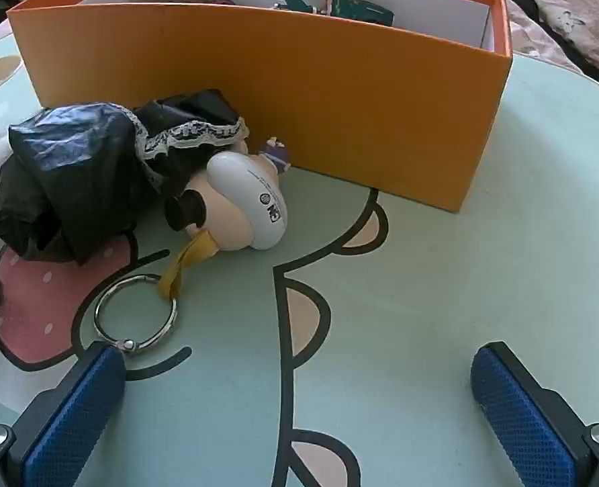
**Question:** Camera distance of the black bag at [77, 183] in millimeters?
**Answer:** 106 mm

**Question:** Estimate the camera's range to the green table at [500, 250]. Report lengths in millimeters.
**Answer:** 138 mm

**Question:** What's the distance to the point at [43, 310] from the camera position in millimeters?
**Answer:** 121 mm

